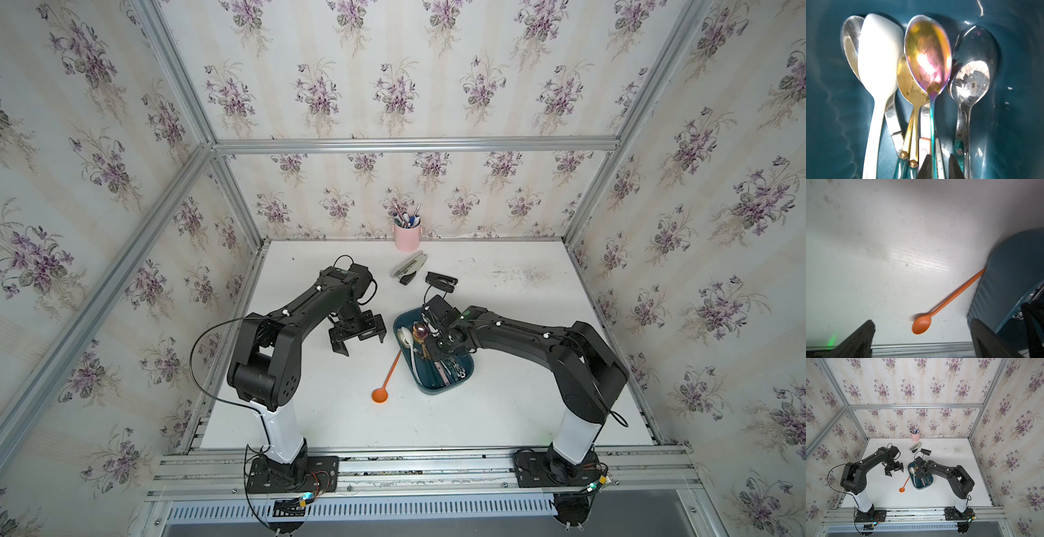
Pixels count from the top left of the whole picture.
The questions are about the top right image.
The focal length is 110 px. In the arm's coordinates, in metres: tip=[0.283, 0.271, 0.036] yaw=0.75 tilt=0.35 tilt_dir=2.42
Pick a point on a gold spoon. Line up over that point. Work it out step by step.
Gold spoon: at (910, 90)
Where the gripper would land: (937, 158)
Offset right in the picture: about -0.023 m
Offset up in the picture: about 0.057 m
Picture right, in the arm's axes = (cos(yaw), sin(yaw)) = (cos(0.75), sin(0.75)) = (0.732, 0.682)
Picture up, in the arm's axes = (-sin(yaw), cos(yaw)) = (-0.682, 0.732)
Move = offset right * picture right + offset up * picture up = -0.023 * (0.732, 0.682) + 0.057 * (-0.682, 0.732) = (-0.056, 0.026) m
Target = tip + move = (0.283, 0.271) + (-0.056, 0.026) = (0.227, 0.297) m
Length of the move = sqrt((-0.056)^2 + 0.026^2) = 0.062 m
Lined up before moving (within 0.02 m)? 0.062 >= 0.02, so no
